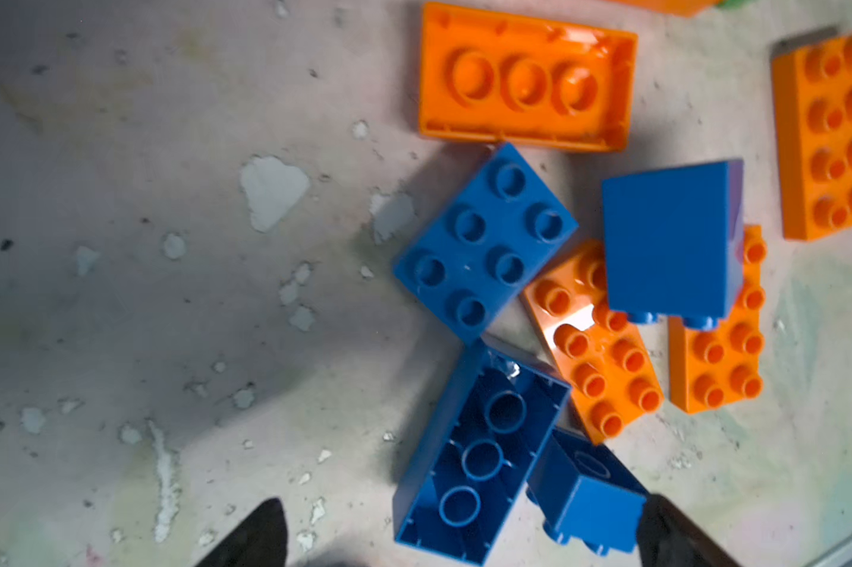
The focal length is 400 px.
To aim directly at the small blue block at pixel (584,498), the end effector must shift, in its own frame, down.
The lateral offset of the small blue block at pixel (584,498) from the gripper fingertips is 3.9 cm right.
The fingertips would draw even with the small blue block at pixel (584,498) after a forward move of 2.1 cm.
